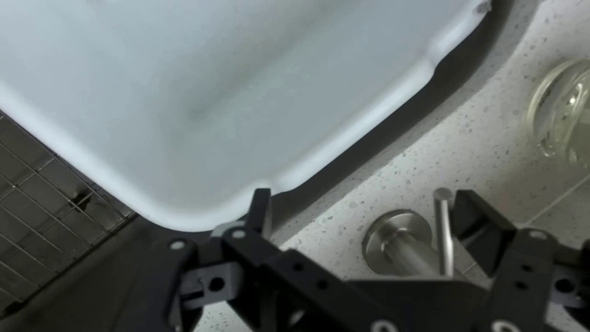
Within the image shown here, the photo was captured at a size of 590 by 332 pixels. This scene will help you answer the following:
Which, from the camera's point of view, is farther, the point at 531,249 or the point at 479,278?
the point at 479,278

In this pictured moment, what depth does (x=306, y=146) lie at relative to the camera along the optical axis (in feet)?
0.763

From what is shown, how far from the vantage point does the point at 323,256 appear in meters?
0.229

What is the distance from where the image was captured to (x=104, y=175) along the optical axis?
0.696ft

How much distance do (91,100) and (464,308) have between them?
0.885ft

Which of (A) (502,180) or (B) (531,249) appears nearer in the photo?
(B) (531,249)

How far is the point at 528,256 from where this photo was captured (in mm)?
97

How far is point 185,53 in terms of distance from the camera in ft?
1.177

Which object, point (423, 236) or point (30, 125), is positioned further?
point (423, 236)

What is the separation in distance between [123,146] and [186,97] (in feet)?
0.469

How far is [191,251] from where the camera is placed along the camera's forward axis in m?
0.105

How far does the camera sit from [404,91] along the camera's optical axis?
22.8 centimetres

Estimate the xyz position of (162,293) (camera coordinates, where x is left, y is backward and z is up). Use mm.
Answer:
(35, -87, -33)

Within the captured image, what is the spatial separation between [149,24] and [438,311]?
36.4 centimetres

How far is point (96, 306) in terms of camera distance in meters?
0.346

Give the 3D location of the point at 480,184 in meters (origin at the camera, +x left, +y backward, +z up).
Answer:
(-0.131, -0.243, -0.012)

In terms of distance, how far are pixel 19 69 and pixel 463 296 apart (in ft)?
0.850

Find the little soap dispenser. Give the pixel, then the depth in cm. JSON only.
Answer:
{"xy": [405, 249], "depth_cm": 21.7}
